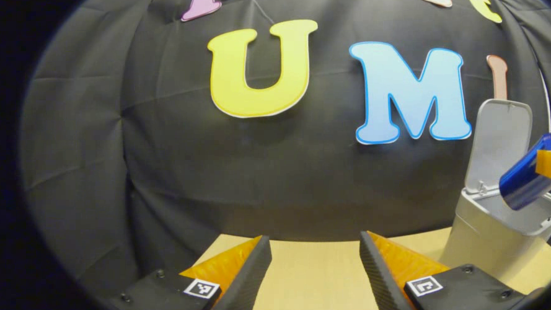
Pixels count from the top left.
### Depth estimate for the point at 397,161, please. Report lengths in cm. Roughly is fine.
I'd estimate 45 centimeters.

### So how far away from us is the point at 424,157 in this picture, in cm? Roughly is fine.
43 centimeters from the camera.

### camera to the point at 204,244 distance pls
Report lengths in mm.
Estimated at 691 millimeters.

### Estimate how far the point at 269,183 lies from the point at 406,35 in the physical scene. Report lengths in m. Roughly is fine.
I'd say 0.65 meters.

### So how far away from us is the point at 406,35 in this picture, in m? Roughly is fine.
Roughly 0.38 meters from the viewpoint.

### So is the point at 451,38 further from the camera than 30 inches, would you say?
Nope.

